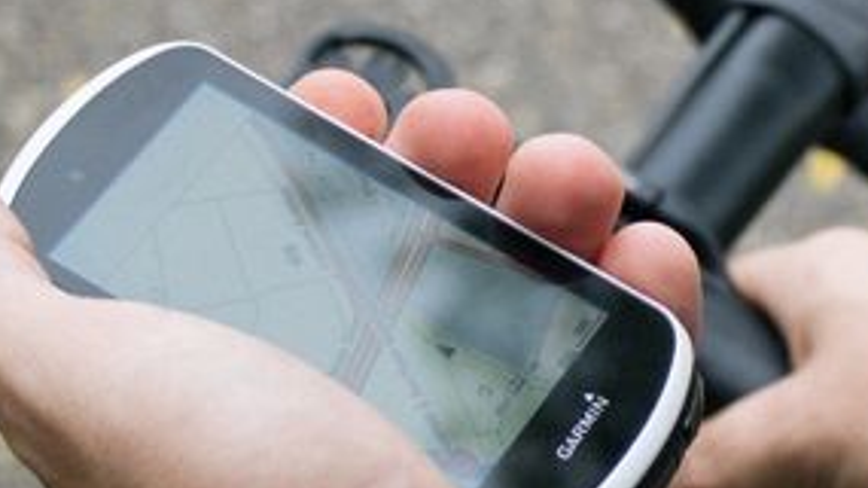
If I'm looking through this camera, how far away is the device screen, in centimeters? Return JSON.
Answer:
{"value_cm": 49.0}
